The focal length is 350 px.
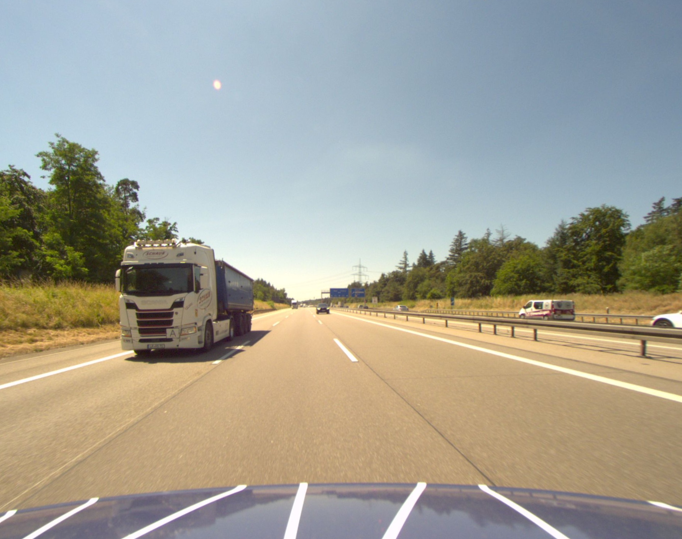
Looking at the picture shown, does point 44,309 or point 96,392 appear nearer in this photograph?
point 96,392

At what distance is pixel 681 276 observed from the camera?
160 ft

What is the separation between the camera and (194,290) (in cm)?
1039

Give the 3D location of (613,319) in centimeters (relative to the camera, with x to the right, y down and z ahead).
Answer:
(2444, 485, 3451)

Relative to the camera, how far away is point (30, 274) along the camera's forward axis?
26.3m

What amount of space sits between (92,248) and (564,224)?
7348cm

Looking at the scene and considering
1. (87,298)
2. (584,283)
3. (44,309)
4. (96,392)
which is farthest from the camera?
(584,283)

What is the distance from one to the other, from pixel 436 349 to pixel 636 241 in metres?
62.9

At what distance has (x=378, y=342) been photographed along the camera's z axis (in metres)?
14.5

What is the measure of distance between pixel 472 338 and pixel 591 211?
204 feet

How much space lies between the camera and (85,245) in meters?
33.8

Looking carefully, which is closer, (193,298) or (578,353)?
(193,298)

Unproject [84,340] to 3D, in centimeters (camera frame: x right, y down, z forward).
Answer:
(-1231, 336, 1514)

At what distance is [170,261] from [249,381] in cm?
532

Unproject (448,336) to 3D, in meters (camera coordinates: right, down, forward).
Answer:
(4.91, 3.20, 16.80)

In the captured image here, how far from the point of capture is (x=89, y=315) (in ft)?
59.5

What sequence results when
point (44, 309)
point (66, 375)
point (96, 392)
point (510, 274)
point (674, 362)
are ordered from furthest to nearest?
point (510, 274)
point (44, 309)
point (674, 362)
point (66, 375)
point (96, 392)

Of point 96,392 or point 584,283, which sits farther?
point 584,283

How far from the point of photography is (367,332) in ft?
64.4

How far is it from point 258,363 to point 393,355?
4218mm

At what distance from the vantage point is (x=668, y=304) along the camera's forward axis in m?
31.7

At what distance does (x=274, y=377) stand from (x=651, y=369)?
857 cm

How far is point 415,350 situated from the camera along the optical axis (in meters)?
12.0
